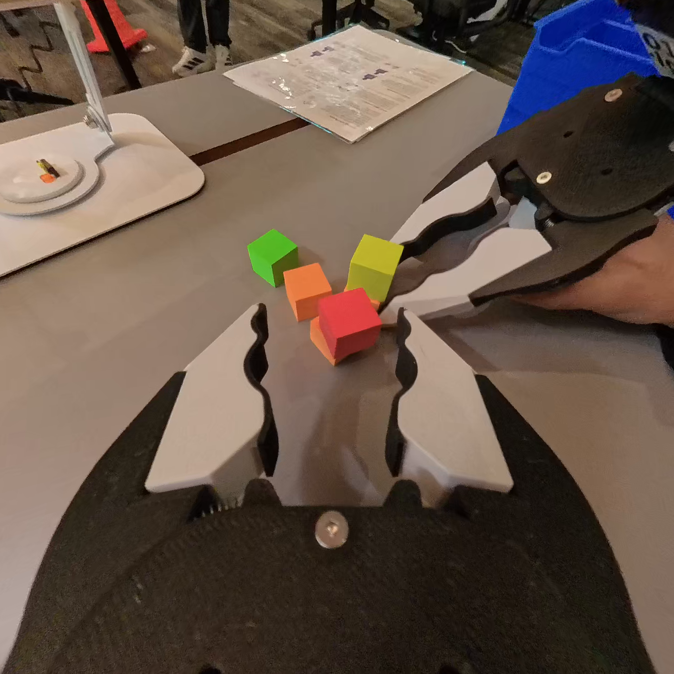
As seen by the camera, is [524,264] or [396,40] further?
[396,40]

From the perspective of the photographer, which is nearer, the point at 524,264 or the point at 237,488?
the point at 237,488

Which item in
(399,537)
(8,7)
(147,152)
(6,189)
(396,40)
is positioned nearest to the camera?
(399,537)

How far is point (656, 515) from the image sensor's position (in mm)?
153

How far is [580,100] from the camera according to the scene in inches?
5.37

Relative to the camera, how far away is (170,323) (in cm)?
19.2

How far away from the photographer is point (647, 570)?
14.1 centimetres

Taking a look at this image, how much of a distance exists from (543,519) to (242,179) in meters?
0.313

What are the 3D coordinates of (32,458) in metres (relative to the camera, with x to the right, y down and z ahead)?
(-0.160, 0.064, 0.148)

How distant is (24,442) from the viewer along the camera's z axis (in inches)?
5.98

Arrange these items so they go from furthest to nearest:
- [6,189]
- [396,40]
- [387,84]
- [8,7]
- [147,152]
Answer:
1. [396,40]
2. [387,84]
3. [147,152]
4. [6,189]
5. [8,7]

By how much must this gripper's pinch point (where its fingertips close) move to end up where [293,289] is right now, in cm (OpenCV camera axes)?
(-2.8, -1.6, 2.8)

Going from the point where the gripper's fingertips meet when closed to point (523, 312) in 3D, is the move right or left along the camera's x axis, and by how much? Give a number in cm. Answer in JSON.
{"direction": "right", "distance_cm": 14.1}

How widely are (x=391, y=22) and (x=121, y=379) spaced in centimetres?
367.3

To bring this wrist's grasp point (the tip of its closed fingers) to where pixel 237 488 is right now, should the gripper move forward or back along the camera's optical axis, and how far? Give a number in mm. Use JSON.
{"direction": "back", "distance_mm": 86}

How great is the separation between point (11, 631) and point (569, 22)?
1.784 ft

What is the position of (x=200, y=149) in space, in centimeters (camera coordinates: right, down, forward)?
(-13.9, -19.1, 28.8)

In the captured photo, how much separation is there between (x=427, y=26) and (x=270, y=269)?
7.459 feet

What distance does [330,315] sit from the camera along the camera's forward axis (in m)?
0.147

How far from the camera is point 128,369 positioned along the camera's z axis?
0.175 meters

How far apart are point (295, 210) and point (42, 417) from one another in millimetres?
224

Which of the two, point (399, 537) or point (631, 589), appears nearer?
point (399, 537)

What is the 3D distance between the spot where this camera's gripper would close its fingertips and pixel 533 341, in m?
0.150

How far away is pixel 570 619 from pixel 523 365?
17.9 centimetres

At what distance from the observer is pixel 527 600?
4.3cm

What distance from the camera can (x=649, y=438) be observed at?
0.568 ft

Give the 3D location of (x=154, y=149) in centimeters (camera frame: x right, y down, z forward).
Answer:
(-17.9, -18.4, 27.7)
